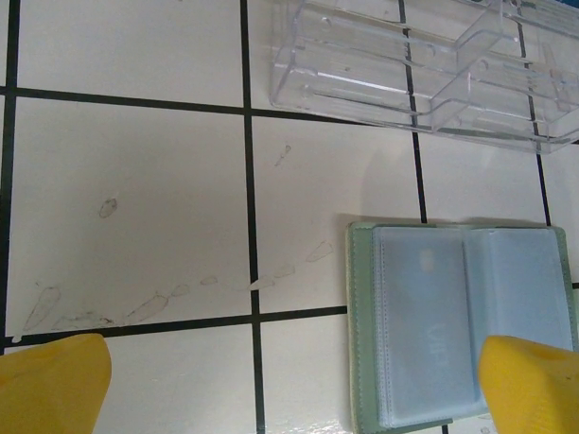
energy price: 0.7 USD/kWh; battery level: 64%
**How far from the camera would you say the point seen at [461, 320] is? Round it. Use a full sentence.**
The point seen at [461, 320] sits 20 cm from the camera.

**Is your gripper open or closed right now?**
My gripper is open.

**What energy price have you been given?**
0.7 USD/kWh

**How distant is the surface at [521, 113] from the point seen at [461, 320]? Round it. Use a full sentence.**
Measured point to point, the point seen at [461, 320] and the surface at [521, 113] are 15 cm apart.

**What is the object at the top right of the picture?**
A clear plastic tray

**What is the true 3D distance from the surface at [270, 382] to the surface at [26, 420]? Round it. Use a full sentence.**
The surface at [270, 382] and the surface at [26, 420] sit about 12 cm from each other.

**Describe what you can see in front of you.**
I see a white tiled surface with dark grout lines, a pale green card holder lying open with clear sleeves, a clear plastic tray with compartments, and two yellow gripper fingers at the bottom edges.

